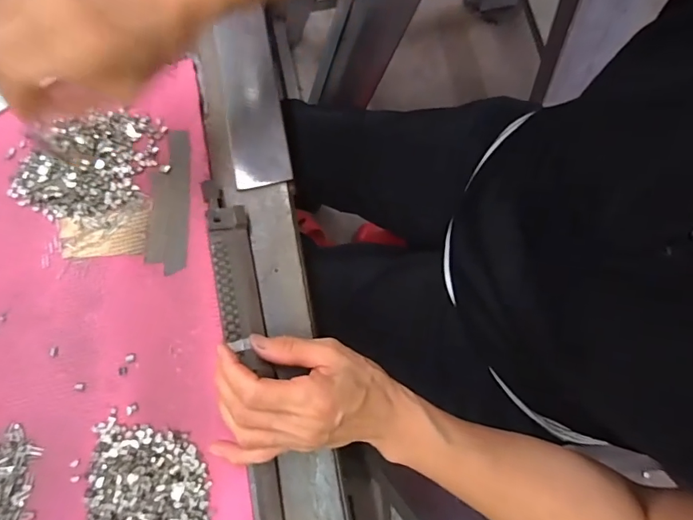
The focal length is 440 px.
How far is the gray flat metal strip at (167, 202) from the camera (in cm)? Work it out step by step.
Endpoints: (177, 130), (165, 275)
Real size ≈ 12.4 cm
Size in pixels = √((177 − 165)² + (275 − 130)²) = 145 px
Distance = focal length × real size ÷ size in pixels = 440 × 12.4 ÷ 145 = 37.6 cm
